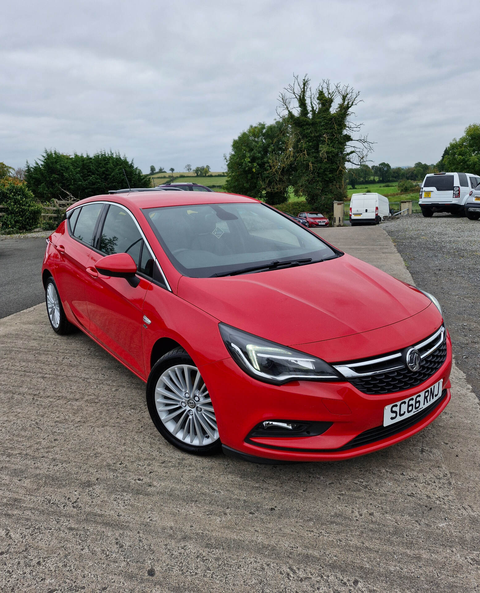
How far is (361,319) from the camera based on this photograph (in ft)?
7.97

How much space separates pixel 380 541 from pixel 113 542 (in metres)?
1.29

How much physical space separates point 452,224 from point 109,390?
16.8 meters

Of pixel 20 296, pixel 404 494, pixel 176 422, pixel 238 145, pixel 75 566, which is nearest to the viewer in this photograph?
pixel 75 566

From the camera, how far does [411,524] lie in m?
2.17

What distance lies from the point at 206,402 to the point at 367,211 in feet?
94.8

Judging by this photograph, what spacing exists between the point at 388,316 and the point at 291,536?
128 centimetres

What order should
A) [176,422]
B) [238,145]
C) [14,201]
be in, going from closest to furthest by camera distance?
[176,422]
[14,201]
[238,145]

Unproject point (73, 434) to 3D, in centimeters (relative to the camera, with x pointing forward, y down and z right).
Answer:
(303, 96, -116)

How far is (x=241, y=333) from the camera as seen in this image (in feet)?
7.53

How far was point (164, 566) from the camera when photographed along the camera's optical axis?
1971mm

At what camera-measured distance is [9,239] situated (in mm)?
16641

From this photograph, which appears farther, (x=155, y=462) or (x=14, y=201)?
(x=14, y=201)

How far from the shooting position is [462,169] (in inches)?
2788

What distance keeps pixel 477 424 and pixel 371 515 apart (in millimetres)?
1234

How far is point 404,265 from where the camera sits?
8.49 m

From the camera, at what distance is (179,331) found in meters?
2.55

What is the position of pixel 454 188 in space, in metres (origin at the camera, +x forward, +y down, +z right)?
(19.55, -4.85, 9.64)

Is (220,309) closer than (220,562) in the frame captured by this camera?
No

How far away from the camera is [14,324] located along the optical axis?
18.0 ft

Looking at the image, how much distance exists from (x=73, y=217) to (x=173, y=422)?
2.86 metres

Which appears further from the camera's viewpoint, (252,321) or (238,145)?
(238,145)

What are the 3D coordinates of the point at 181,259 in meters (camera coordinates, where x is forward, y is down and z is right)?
(2.96, -0.25, -0.40)
